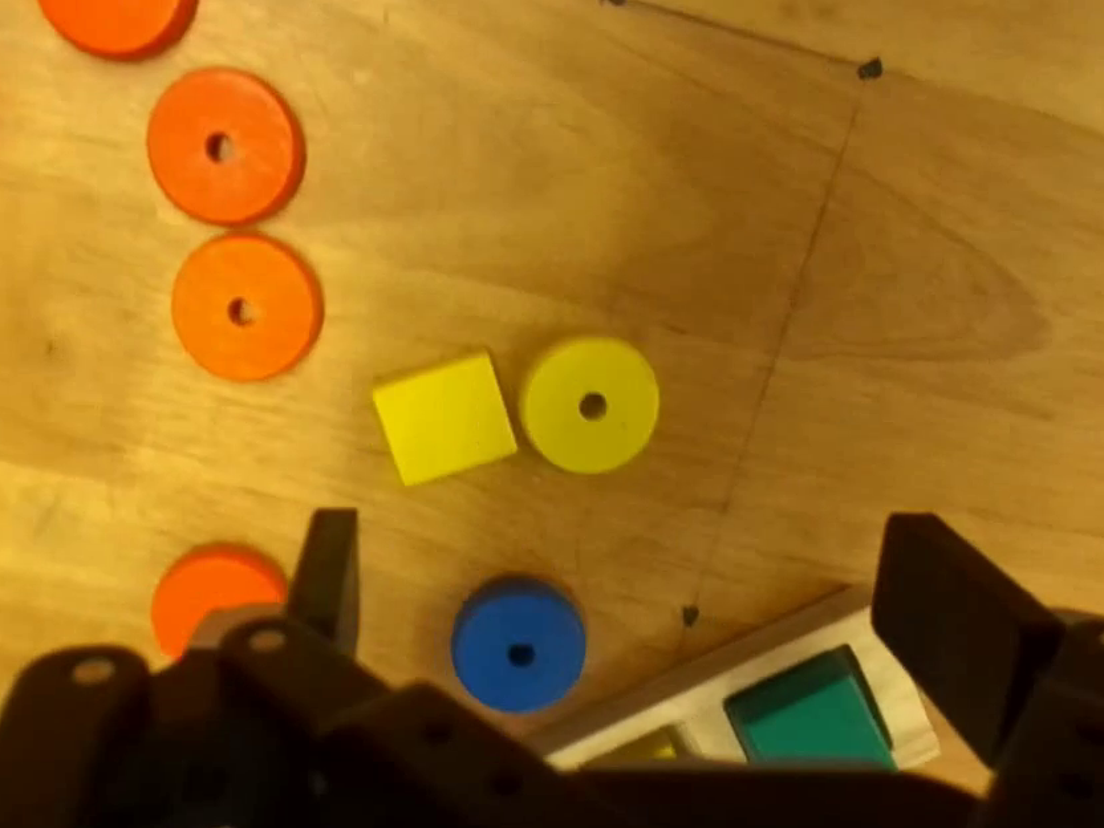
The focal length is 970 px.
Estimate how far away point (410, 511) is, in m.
0.270
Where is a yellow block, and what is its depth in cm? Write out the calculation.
Position in the image: (439, 406)
Edges: (387, 438), (503, 401)
Size in pixels = √((503 − 387)² + (438 − 401)²) = 122 px
Physical size ≈ 3.2 cm
Depth = focal length × physical size ÷ size in pixels = 970 × 3.2 ÷ 122 = 25.4 cm
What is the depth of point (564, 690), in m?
0.274
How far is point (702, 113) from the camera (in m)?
0.246
